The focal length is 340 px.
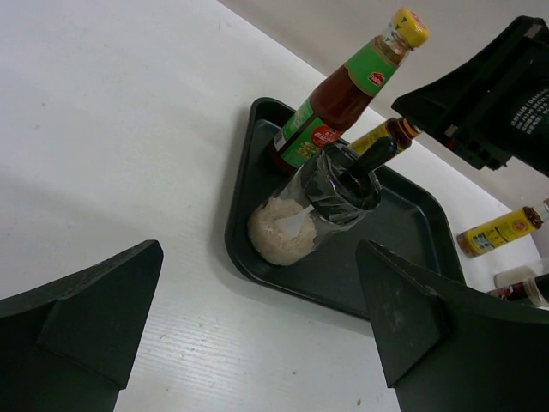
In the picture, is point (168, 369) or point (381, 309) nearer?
point (381, 309)

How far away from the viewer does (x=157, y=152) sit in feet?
0.993

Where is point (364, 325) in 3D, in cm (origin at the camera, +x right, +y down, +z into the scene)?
(9.8, 11.6, 33.7)

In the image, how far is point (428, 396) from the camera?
0.085 meters

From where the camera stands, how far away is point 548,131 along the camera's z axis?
0.218 metres

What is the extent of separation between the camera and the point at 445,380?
0.251ft

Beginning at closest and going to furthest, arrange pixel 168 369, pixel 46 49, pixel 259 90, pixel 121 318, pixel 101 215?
1. pixel 121 318
2. pixel 168 369
3. pixel 101 215
4. pixel 46 49
5. pixel 259 90

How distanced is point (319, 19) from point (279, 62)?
10.3cm

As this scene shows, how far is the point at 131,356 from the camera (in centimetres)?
12.1

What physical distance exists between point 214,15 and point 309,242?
377 mm

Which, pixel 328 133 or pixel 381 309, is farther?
pixel 328 133

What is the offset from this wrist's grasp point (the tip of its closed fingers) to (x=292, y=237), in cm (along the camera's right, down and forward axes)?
(2.5, 0.5, 12.9)

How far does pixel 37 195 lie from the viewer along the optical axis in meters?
0.229

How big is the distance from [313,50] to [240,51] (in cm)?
16.5

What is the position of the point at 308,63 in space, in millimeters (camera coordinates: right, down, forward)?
(70, -256, 578)

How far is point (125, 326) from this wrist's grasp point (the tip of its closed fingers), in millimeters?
61

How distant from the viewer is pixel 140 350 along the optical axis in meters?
0.217

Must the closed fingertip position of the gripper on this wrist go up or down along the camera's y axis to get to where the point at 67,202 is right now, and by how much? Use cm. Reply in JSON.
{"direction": "up", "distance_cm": 2.2}

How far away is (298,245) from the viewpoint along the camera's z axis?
283 mm

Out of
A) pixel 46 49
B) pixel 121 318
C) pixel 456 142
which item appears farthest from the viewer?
pixel 46 49

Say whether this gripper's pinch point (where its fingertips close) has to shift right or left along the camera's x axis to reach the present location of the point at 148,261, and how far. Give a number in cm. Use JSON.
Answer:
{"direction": "left", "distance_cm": 4.4}

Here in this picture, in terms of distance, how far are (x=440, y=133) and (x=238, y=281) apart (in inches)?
8.19

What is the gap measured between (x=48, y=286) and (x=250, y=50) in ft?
1.521

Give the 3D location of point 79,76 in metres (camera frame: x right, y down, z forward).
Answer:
(-0.169, -0.120, 0.297)

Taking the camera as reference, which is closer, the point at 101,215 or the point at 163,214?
the point at 101,215

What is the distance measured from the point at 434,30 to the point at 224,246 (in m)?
0.482

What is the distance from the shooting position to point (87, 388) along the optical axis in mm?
92
